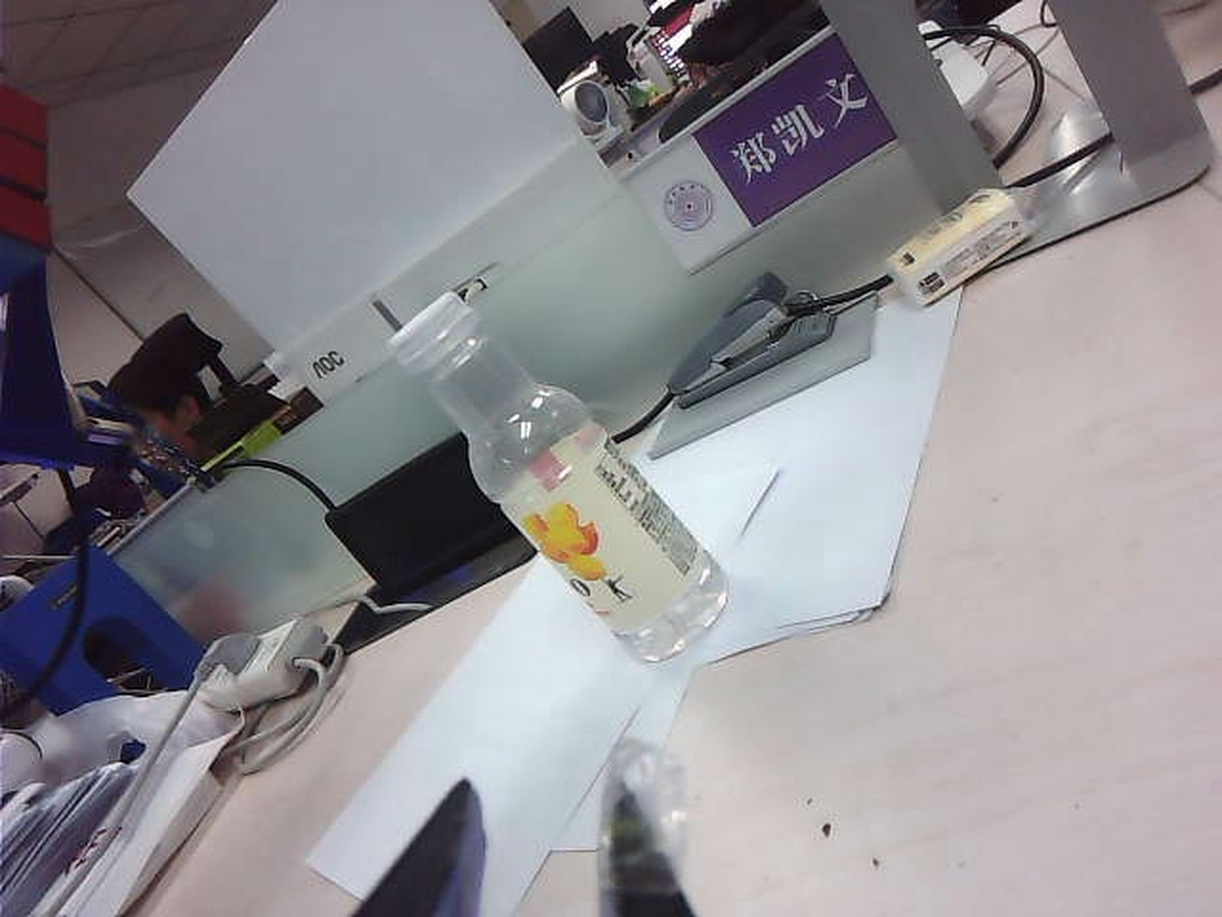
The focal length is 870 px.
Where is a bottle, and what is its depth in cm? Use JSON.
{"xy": [575, 505], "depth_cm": 39.7}
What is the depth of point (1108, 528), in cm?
31.8
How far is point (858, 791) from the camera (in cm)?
29.7
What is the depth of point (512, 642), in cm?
56.1
